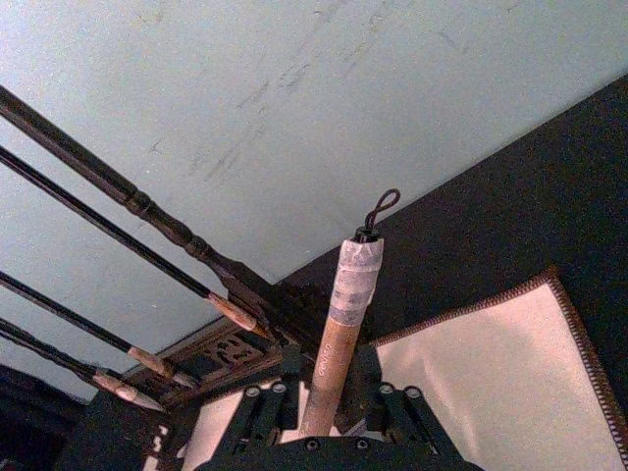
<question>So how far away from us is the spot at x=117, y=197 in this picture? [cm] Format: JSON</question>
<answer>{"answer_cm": 21.0}</answer>
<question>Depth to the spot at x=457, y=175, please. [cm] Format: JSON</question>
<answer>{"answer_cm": 37.1}</answer>
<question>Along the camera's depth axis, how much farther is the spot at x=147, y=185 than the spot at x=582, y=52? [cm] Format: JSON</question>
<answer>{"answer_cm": 15.2}</answer>
